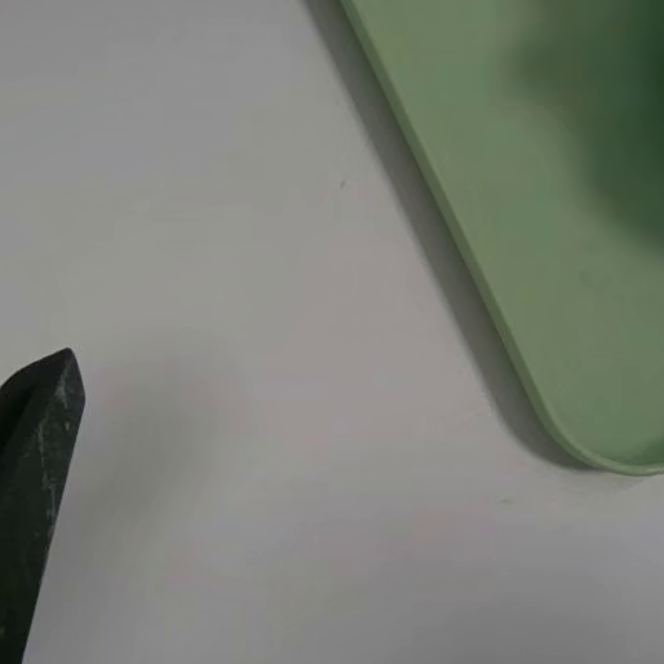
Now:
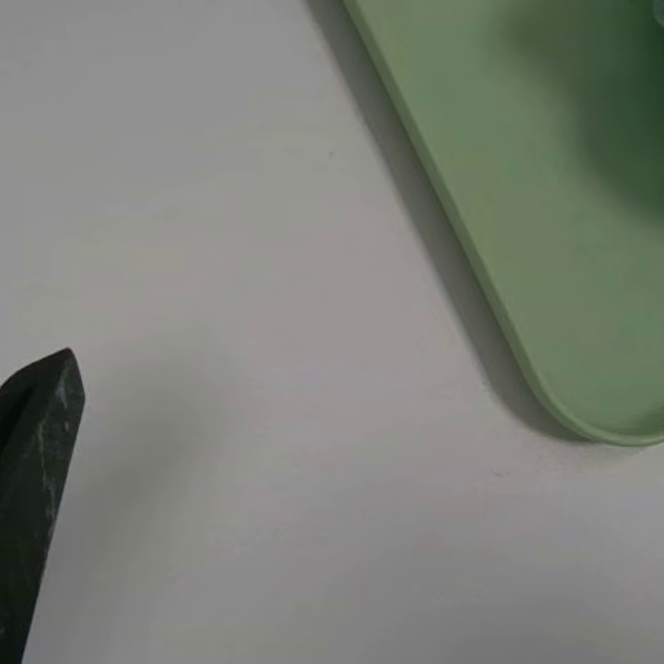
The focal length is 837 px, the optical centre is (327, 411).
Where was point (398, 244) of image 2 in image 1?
[409, 275]
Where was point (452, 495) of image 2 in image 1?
[461, 522]
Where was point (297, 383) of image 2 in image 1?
[309, 411]
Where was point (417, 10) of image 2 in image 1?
[429, 44]
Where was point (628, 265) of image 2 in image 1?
[635, 295]
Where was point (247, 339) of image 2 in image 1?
[260, 367]
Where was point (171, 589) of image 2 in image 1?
[183, 615]
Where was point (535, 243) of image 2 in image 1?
[544, 274]
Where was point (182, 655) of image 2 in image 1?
out of view
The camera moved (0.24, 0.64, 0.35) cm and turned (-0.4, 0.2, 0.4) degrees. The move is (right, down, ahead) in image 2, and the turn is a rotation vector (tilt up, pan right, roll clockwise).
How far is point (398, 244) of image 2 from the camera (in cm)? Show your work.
Match in image 1: (409, 275)
Lens distortion: small
Corrected for the turn = (409, 275) rotated by (0.4, -0.2, -0.4) degrees = (405, 268)
Parallax in y = 268 − 244 = 24 px
Pixels from centre = 268 − 411 = -143 px
Depth = (focal length × move down − pixels from centre × move ahead) / parallax = (837 × 0.64 − (-143) × 0.35) / 24 = (535.68 − (-50.05)) / 24 = 585.73 / 24 = 24.4 cm
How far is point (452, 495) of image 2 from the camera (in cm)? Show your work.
Match in image 1: (461, 522)
Lens distortion: small
Corrected for the turn = (461, 522) rotated by (0.4, -0.2, -0.4) degrees = (459, 515)
Parallax in y = 515 − 495 = 20 px
Pixels from centre = 515 − 411 = 104 px
Depth = (focal length × move down − pixels from centre × move ahead) / parallax = (837 × 0.64 − 104 × 0.35) / 20 = (535.68 − 36.4) / 20 = 499.28 / 20 = 25.0 cm
